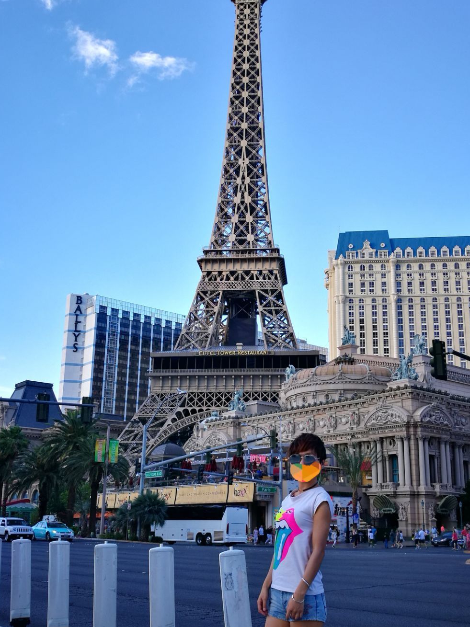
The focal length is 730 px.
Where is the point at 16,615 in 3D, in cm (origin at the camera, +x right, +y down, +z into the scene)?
(-278, 383, 919)

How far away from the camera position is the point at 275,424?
7472 cm

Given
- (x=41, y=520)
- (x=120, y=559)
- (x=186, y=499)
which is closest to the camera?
(x=120, y=559)

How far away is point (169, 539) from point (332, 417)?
23.5 meters

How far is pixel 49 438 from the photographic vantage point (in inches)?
2446

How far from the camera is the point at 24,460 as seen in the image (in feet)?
224

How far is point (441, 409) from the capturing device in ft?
206

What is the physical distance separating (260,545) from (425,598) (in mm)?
37893

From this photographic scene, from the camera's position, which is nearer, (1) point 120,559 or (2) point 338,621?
(2) point 338,621

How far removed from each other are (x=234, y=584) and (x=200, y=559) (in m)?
21.8

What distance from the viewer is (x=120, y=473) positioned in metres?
58.4

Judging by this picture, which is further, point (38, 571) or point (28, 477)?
point (28, 477)

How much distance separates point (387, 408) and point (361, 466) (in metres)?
5.64

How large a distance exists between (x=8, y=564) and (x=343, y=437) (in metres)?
47.5

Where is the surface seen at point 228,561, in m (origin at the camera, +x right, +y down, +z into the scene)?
(-0.05, 1.97, 5.72)

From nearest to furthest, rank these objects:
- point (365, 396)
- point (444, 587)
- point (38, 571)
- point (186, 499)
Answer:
point (444, 587) → point (38, 571) → point (186, 499) → point (365, 396)

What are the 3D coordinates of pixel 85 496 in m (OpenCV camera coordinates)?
(-15.26, 18.73, 74.04)

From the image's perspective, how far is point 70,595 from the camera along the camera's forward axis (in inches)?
556

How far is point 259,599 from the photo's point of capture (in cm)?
473

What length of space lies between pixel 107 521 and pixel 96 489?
43.2ft

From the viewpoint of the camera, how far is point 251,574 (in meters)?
19.1

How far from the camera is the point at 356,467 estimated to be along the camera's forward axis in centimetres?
5998

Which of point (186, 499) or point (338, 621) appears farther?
point (186, 499)
